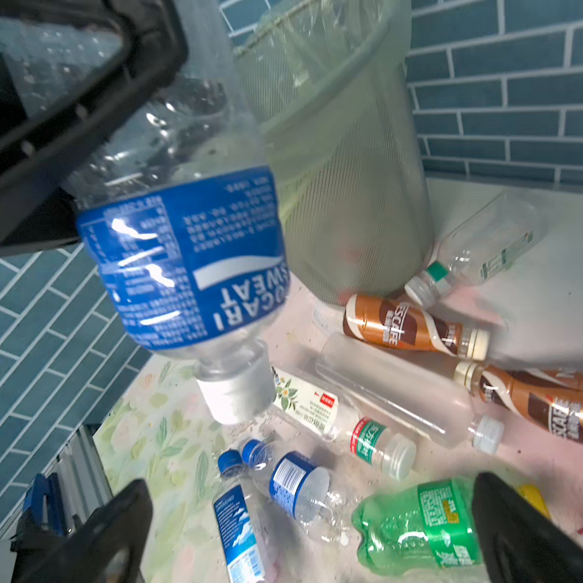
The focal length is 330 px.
Moving the white-labelled bottle seen at (x=479, y=249) the greatest distance sideways to touch a side border, which border, right or left, would it touch?
Options: left | right
left

Relative to the white-labelled bottle seen at (x=479, y=249), does the gripper go toward or away from it when sliding slightly right in the camera's view?
Options: away from | toward
toward

